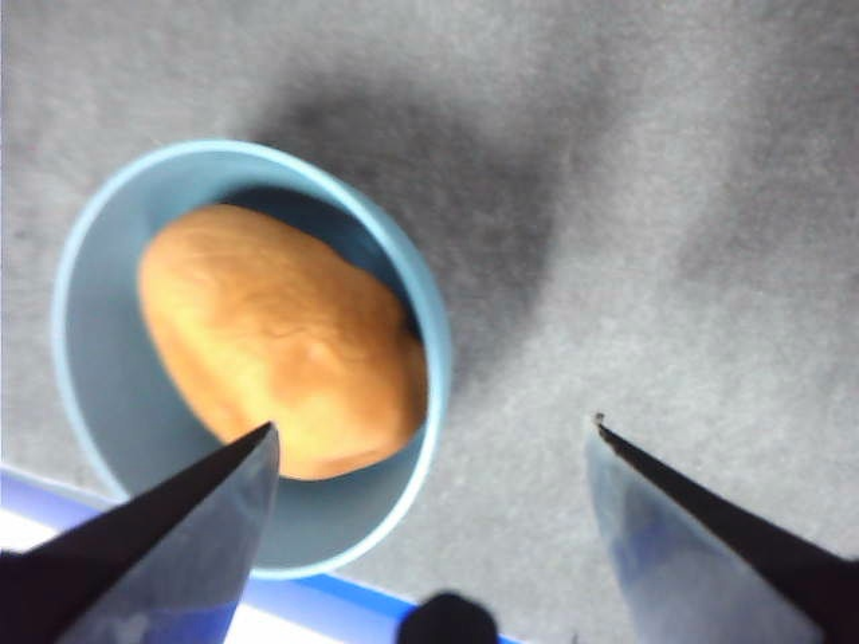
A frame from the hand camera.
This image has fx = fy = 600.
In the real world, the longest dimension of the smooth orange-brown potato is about 0.09 m.
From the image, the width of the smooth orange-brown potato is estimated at 0.06 m.
